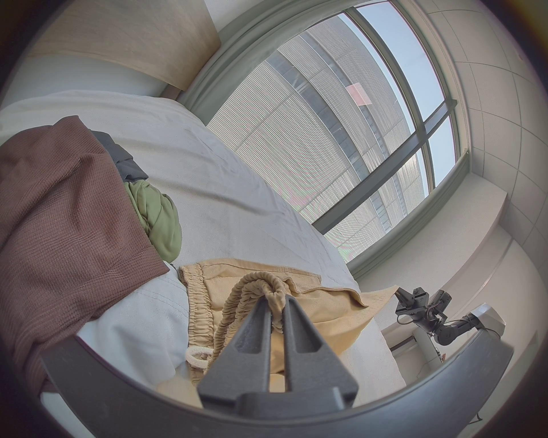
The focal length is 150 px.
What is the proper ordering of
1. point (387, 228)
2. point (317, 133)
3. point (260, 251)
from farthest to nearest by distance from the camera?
point (387, 228), point (317, 133), point (260, 251)

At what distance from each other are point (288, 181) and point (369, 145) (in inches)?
33.70

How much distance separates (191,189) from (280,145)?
0.93 meters

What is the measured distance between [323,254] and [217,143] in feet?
2.96

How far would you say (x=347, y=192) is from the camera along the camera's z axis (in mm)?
1376

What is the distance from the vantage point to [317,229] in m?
1.48

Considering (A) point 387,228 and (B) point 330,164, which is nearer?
(B) point 330,164

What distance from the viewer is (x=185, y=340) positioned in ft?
0.37

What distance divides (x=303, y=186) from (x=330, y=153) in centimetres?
36.8

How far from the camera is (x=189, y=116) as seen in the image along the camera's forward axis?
658mm

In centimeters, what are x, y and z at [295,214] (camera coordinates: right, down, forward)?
(16.0, -3.7, 105.4)

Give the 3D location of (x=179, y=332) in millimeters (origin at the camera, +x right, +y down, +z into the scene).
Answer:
(-93, 111, 109)

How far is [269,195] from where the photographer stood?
2.702 feet

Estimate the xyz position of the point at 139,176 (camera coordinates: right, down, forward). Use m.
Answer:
(-0.189, -0.062, 0.160)

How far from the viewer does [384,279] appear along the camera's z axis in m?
1.56

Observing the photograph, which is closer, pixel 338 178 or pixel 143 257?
pixel 143 257

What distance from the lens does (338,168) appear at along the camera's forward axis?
1.23m

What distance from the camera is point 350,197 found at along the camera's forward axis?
1.37m

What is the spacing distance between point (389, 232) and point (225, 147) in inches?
75.35

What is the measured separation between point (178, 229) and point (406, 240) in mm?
2368

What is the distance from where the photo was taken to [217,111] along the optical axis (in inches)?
33.41

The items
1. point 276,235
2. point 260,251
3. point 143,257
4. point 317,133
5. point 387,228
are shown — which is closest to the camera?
point 143,257
